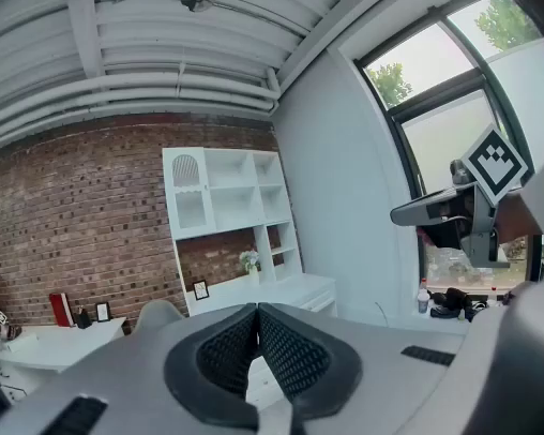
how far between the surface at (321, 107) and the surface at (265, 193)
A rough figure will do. around 1.0 m
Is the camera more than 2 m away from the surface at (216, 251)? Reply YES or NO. NO
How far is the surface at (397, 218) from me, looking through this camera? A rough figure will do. around 0.2 m
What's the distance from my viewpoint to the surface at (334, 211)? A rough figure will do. around 1.5 m
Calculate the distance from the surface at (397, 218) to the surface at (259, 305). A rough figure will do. around 0.2 m
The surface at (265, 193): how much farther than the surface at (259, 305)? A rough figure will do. around 1.5 m
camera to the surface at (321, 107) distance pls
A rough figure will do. around 1.4 m
